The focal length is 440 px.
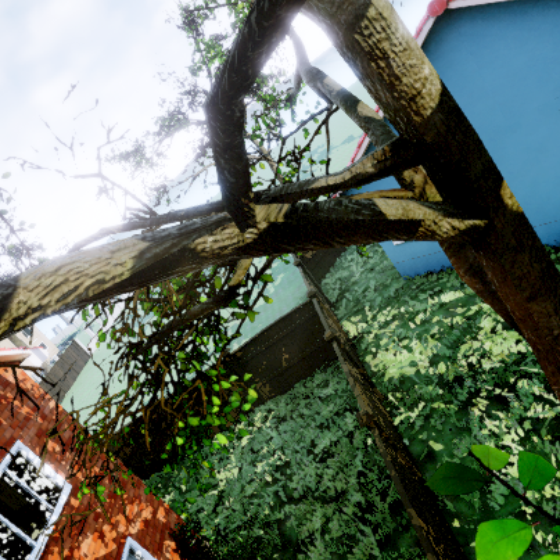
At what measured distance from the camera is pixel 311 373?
48.5 ft

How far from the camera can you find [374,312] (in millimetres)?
15646

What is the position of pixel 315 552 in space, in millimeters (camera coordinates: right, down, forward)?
(690, 5589, 8937)

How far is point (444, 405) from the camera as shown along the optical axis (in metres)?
10.6

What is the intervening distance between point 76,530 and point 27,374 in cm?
331

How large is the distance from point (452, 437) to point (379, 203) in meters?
8.43

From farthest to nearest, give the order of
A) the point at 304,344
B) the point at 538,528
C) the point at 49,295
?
the point at 304,344
the point at 538,528
the point at 49,295

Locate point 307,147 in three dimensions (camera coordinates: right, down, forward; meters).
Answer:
(0.38, -2.08, 7.26)

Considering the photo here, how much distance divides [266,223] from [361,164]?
4.96 feet

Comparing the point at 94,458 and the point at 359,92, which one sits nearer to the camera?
the point at 94,458

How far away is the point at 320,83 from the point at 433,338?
915cm

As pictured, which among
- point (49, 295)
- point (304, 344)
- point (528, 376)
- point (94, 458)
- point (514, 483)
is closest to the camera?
point (49, 295)

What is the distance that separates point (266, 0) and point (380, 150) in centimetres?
241

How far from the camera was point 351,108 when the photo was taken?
490cm

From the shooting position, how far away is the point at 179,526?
31.8 ft

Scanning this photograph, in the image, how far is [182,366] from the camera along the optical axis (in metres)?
5.23

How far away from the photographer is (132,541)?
846 cm

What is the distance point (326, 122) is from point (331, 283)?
13.2 metres

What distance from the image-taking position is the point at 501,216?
133 inches

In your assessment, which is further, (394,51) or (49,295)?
(394,51)

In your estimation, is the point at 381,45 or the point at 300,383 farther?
the point at 300,383

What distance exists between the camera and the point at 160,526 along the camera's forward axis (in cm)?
949

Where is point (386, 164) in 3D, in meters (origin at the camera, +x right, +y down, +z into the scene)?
(0.75, -0.83, 3.38)
